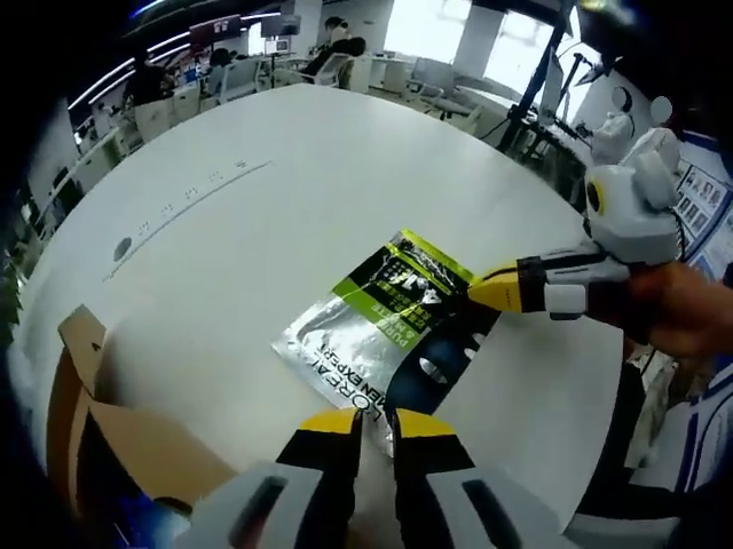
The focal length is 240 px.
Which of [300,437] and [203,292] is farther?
[203,292]

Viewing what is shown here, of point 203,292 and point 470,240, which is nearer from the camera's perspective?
point 203,292

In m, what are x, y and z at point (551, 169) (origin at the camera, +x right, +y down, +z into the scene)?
(1.257, -0.922, 1.221)

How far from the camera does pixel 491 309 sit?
0.655 ft

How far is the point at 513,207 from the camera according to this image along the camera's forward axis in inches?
11.92

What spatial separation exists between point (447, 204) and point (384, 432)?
0.254 m

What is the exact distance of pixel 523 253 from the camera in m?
0.251

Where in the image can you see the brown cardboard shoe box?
(97, 440)

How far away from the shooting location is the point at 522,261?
170 mm

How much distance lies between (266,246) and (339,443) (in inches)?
7.22

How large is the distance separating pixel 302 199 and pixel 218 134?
1.157 ft

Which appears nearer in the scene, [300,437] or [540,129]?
[300,437]

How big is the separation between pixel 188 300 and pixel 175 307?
15mm

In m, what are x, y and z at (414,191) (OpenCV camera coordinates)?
(0.045, -0.130, 0.274)

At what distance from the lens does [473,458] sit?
0.137 metres

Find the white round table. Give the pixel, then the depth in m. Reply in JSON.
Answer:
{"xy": [286, 172], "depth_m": 0.265}

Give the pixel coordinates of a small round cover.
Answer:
[123, 248]

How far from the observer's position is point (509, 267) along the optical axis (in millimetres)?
178

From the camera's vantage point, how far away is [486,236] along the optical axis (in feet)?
0.829

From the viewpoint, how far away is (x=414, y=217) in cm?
24.7
